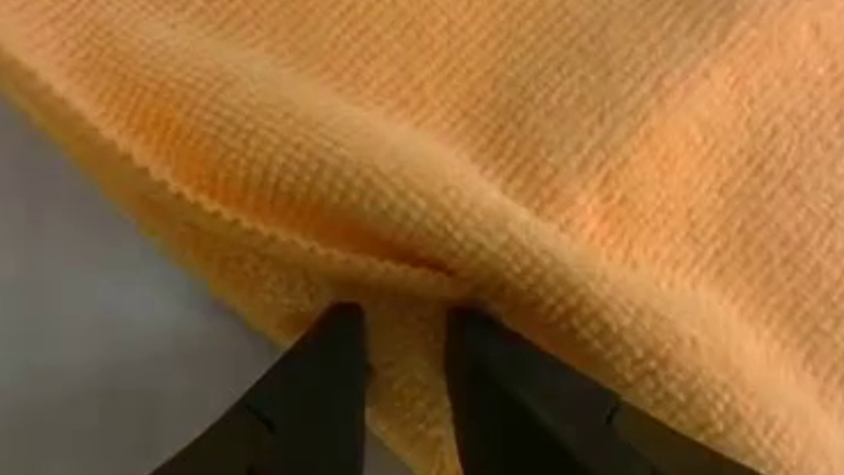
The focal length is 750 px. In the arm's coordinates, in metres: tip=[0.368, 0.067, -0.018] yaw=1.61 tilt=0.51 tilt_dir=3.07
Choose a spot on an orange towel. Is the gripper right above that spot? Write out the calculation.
Orange towel: pixel (613, 65)
Where the gripper would land: (424, 339)
Error right in the picture ≈ 0.029 m
Error up in the picture ≈ 0.041 m
Picture right, in the arm's axes = (cos(yaw), sin(yaw)) = (cos(1.61), sin(1.61)) = (-0.039, 0.999)
Picture up, in the arm's axes = (-sin(yaw), cos(yaw)) = (-0.999, -0.039)
Move = error right × picture right + error up × picture up = 0.029 × (-0.039, 0.999) + 0.041 × (-0.999, -0.039) = (-0.042, 0.027) m
Target = tip + move = (0.368, 0.067) + (-0.042, 0.027) = (0.326, 0.094) m
Length of the move = √((-0.042)² + 0.027²) = 0.050 m
Lined up (within 0.02 m)? 0.050 ≥ 0.02, so no
